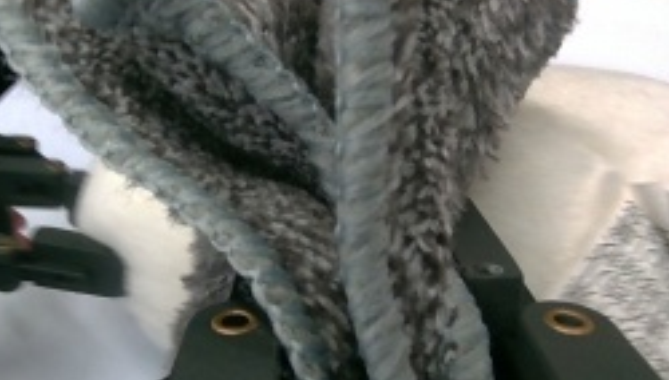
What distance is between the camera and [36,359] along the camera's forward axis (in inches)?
12.30

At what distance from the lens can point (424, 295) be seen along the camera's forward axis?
0.072 m

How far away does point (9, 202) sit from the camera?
23.6 centimetres

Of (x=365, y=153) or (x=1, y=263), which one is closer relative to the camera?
(x=365, y=153)

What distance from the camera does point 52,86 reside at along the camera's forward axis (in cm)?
7.5

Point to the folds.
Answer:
(330, 143)

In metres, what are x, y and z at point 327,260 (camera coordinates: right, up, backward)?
(-0.001, -0.009, -0.072)

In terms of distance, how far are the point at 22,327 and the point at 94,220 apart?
0.517 feet

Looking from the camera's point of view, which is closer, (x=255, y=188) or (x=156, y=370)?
(x=255, y=188)

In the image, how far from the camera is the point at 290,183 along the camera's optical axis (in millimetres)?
81

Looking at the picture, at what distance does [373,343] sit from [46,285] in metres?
0.180

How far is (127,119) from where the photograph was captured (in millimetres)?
76

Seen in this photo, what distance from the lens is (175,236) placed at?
0.656 ft

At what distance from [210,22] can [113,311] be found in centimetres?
27.5

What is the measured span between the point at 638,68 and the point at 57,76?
0.894ft

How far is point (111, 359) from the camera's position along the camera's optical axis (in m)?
0.292

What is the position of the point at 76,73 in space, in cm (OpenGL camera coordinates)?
(-3.4, 1.5, -7.5)

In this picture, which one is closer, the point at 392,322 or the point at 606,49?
the point at 392,322
